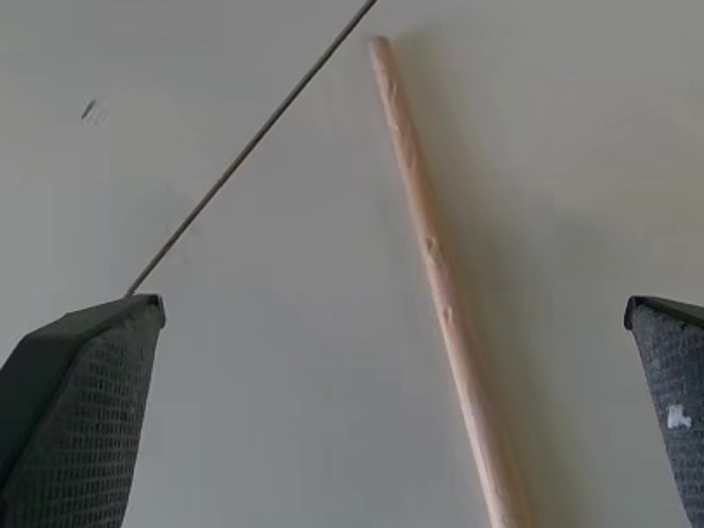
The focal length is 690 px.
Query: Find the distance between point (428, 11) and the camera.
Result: Approx. 5.5 inches.
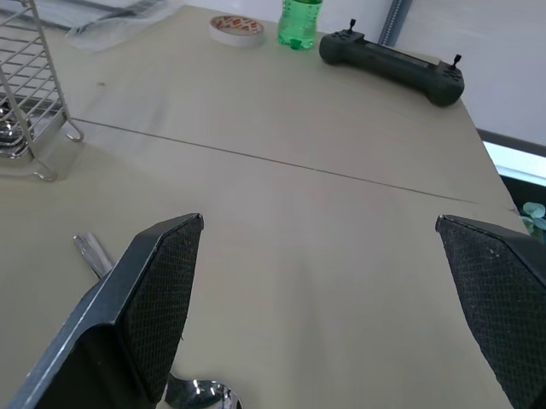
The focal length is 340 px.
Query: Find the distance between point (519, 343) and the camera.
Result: Approx. 2.6 inches.
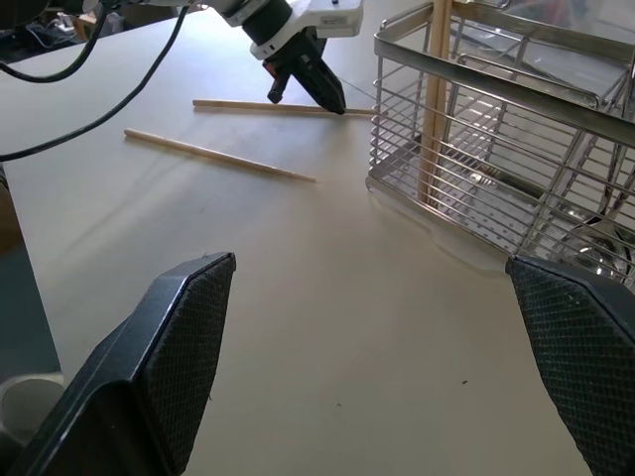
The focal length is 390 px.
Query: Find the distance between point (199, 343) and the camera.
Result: Approx. 3.0 inches.
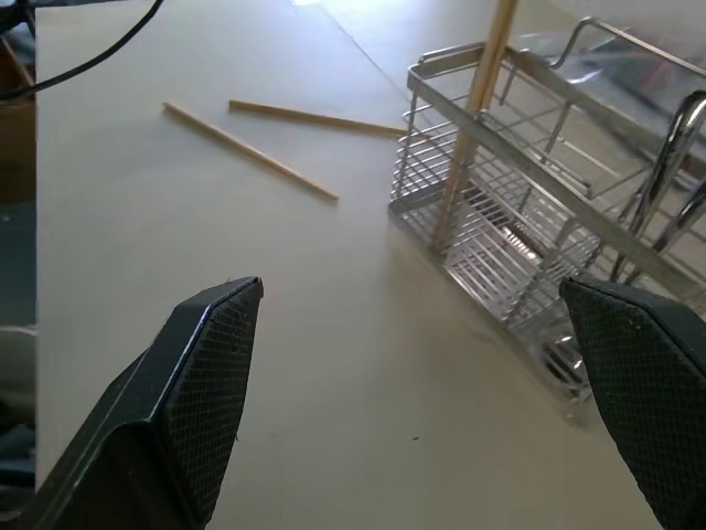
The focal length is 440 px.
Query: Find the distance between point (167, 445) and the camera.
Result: Approx. 2.3 inches.
